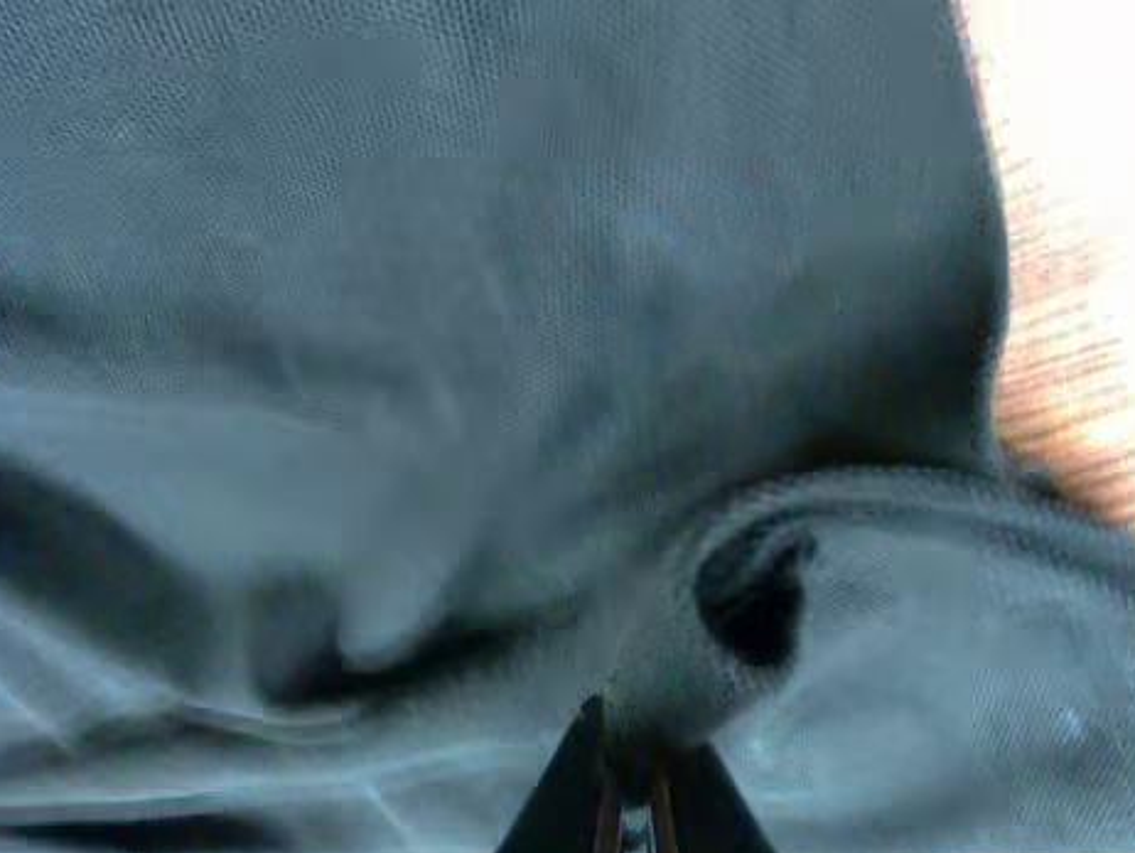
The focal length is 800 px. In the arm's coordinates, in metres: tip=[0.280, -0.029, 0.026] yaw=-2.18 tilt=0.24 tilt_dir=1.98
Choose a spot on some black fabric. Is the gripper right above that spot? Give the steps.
Black fabric: pixel (853, 615)
Where the gripper would land: (674, 560)
Gap right in the image ≈ 0.028 m
Gap up in the image ≈ -0.006 m
Image right, in the arm's axes = (cos(yaw), sin(yaw)) = (cos(-2.18), sin(-2.18)) = (-0.572, -0.820)
Image up, in the arm's axes = (-sin(yaw), cos(yaw)) = (0.820, -0.572)
Move = gap right * image right + gap up * image up = 0.028 * (-0.572, -0.820) + (-0.006) * (0.820, -0.572) = (-0.021, -0.020) m
Goal = tip + move = (0.280, -0.029) + (-0.021, -0.020) = (0.259, -0.049) m
Length of the move = sqrt((-0.021)^2 + (-0.020)^2) = 0.029 m
Lined up (within 0.02 m)? 0.029 >= 0.02, so no
